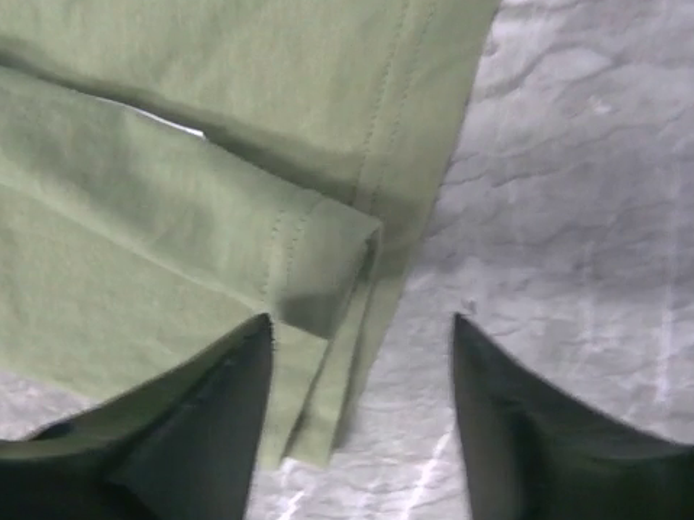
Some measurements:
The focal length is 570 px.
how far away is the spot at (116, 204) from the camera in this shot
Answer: 15.5 centimeters.
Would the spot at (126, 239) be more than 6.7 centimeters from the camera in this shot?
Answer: Yep.
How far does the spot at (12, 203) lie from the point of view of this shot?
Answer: 18.6 centimeters.
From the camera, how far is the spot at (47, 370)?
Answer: 21.2 centimeters.
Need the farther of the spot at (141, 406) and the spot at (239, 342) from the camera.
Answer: The spot at (239, 342).
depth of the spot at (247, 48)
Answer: 15.3 centimeters.
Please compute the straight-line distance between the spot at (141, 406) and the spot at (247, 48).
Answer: 10.1 centimeters.
